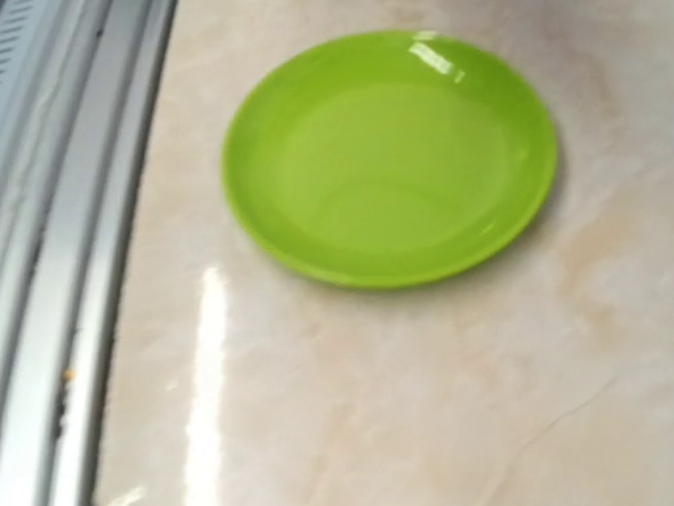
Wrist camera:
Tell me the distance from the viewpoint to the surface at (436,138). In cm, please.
The surface at (436,138) is at a depth of 31.2 cm.
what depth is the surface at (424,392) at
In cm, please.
Measured from the camera, the surface at (424,392) is 25.1 cm away.
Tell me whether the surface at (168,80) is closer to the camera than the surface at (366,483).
no
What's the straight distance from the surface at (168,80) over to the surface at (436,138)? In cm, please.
From the surface at (168,80) to the surface at (436,138) it is 15.7 cm.
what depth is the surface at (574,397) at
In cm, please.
Seen from the camera, the surface at (574,397) lies at a depth of 24.2 cm.
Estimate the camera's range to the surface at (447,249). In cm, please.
The surface at (447,249) has a depth from the camera of 27.5 cm.
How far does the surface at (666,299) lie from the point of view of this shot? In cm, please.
The z-distance from the camera to the surface at (666,299) is 25.8 cm.
